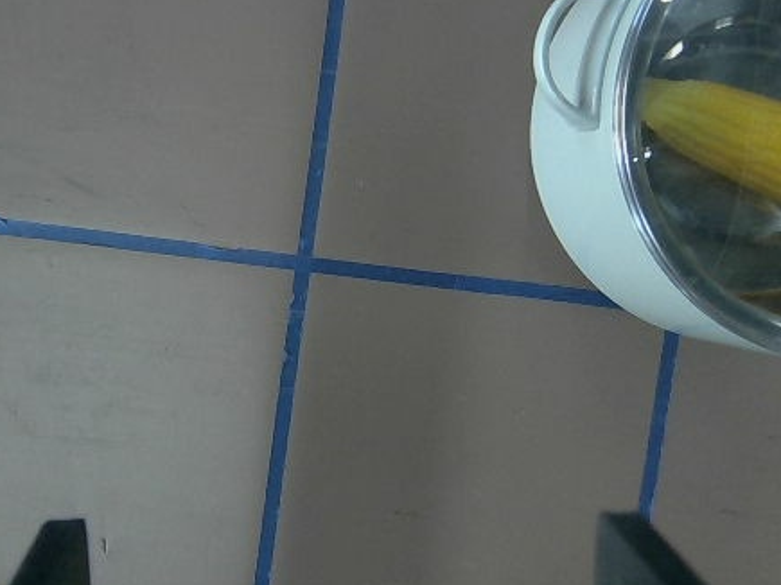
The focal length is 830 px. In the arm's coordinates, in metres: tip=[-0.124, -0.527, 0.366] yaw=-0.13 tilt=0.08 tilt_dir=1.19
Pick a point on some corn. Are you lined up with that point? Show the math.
Corn: at (774, 146)
Where the gripper would land: (280, 309)
Error right in the image: about 0.257 m
Error up in the image: about 0.095 m
Image right, in the arm's axes = (cos(yaw), sin(yaw)) = (cos(-0.13), sin(-0.13)) = (0.992, -0.130)
Image up, in the arm's axes = (-sin(yaw), cos(yaw)) = (0.130, 0.992)
Move = error right * image right + error up * image up = 0.257 * (0.992, -0.130) + 0.095 * (0.130, 0.992) = (0.267, 0.061) m
New position = tip + move = (-0.124, -0.527) + (0.267, 0.061) = (0.143, -0.466) m
Length of the move = sqrt(0.267^2 + 0.061^2) = 0.274 m
Lined up (within 0.02 m)? 0.274 >= 0.02, so no
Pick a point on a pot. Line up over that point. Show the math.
Pot: at (715, 243)
Where the gripper would land: (280, 309)
Error right in the image: about 0.249 m
Error up in the image: about 0.043 m
Image right, in the arm's axes = (cos(yaw), sin(yaw)) = (cos(-0.13), sin(-0.13)) = (0.992, -0.130)
Image up, in the arm's axes = (-sin(yaw), cos(yaw)) = (0.130, 0.992)
Move = error right * image right + error up * image up = 0.249 * (0.992, -0.130) + 0.043 * (0.130, 0.992) = (0.253, 0.010) m
New position = tip + move = (-0.124, -0.527) + (0.253, 0.010) = (0.129, -0.517) m
Length of the move = sqrt(0.253^2 + 0.010^2) = 0.253 m
Already lined up (within 0.02 m)? 0.253 >= 0.02, so no
